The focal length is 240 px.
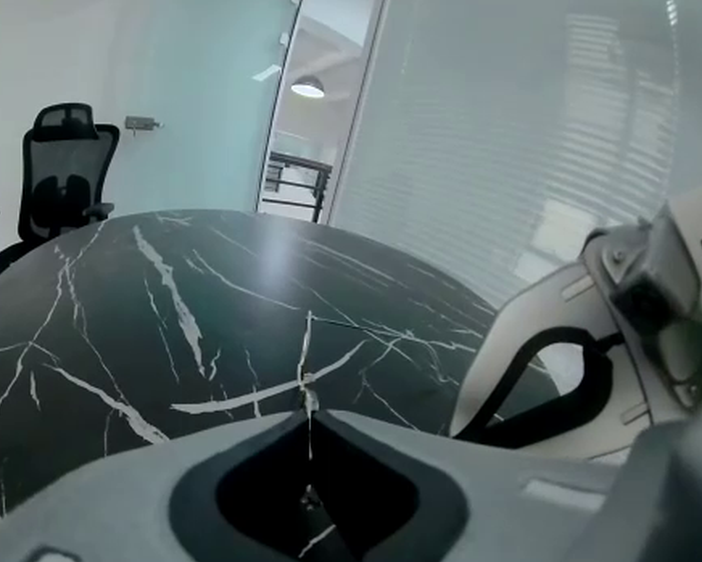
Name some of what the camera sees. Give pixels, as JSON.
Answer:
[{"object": "office chair", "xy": [61, 171]}]

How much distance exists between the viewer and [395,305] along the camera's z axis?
0.351 metres

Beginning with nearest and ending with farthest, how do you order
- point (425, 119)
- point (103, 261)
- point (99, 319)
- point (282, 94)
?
point (99, 319) < point (103, 261) < point (425, 119) < point (282, 94)

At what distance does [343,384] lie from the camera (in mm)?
183

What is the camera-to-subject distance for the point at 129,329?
14.9 centimetres

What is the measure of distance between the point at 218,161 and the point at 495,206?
1593 millimetres

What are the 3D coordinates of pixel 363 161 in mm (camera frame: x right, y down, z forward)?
(54, -442, 866)

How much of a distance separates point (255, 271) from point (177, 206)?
58.33 inches

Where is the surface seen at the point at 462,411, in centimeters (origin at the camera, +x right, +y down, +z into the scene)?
(6.2, 6.9, 11.8)

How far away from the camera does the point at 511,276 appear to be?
0.542m

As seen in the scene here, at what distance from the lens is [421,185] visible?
2.321 feet

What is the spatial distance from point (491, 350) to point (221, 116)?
5.991ft

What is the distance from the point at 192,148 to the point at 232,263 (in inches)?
58.15

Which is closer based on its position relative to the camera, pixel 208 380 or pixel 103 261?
pixel 208 380

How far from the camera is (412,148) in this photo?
0.714 meters

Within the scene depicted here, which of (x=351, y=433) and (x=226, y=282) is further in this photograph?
(x=226, y=282)

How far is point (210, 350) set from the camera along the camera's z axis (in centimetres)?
16.6

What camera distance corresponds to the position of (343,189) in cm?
94.9
